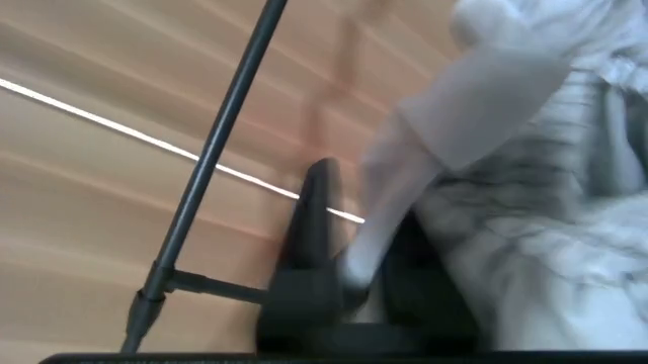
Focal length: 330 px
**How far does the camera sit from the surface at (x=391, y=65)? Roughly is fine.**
75cm

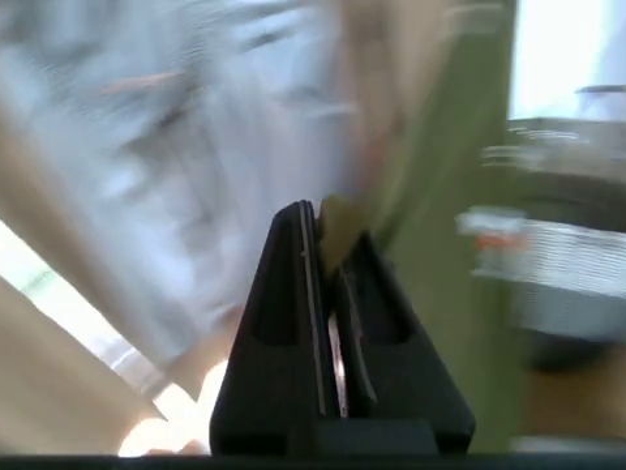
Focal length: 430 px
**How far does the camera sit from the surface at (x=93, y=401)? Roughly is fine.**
88cm

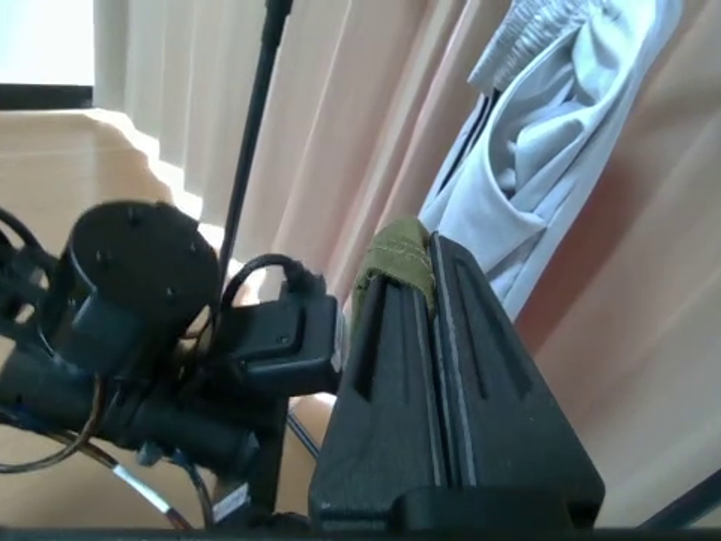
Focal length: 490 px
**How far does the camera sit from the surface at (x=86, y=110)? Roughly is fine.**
167cm

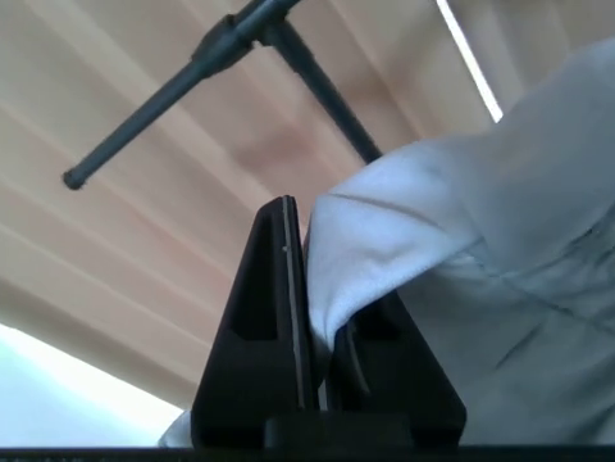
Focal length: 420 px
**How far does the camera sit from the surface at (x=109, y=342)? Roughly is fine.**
103cm

